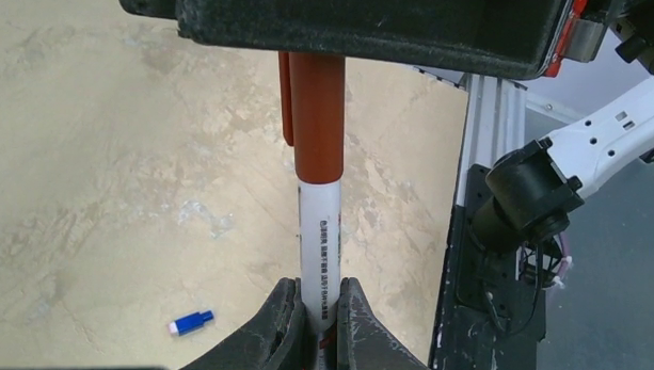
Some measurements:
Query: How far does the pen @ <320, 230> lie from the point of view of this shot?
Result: 11.7 cm.
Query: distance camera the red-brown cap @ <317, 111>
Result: 9.7 cm.
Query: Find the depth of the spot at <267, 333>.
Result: 9.5 cm.
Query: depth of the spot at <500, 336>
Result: 47.3 cm.
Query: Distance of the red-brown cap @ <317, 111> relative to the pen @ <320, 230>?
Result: 3.4 cm.
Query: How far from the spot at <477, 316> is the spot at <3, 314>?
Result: 44.6 cm.
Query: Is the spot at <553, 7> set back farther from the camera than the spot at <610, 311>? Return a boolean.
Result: False
